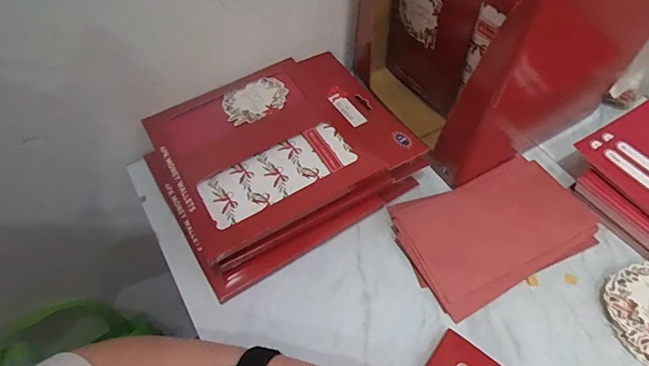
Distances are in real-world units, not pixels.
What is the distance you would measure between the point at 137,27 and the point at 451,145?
320 millimetres

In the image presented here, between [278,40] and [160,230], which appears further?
[278,40]

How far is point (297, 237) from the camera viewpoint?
400 mm

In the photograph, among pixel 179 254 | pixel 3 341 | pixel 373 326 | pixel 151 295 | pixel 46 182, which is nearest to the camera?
pixel 373 326

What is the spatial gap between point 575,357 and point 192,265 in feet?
1.150

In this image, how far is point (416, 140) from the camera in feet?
1.458

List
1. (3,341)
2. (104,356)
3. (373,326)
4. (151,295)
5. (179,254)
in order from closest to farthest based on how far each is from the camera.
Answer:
(104,356)
(373,326)
(179,254)
(3,341)
(151,295)

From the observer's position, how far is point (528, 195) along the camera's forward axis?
44.2cm

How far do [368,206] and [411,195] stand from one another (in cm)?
5.7

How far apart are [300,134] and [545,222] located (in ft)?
0.851

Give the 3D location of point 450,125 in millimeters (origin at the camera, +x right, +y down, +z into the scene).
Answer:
(121, -55, 409)

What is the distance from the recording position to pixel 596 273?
0.402 meters

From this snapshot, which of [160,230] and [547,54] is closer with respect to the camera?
[160,230]

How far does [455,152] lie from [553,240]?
0.125 meters

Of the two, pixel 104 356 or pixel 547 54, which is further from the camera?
pixel 547 54

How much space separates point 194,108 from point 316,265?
21.5 centimetres

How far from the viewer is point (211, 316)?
14.85 inches

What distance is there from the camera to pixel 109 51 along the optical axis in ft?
1.297

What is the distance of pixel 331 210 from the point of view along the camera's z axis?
15.81 inches

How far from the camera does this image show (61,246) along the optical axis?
1.708 ft

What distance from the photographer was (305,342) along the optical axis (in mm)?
368

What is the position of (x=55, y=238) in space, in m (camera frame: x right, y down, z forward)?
(-0.321, 0.066, 0.505)

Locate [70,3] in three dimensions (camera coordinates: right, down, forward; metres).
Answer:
(-0.223, -0.158, 0.372)
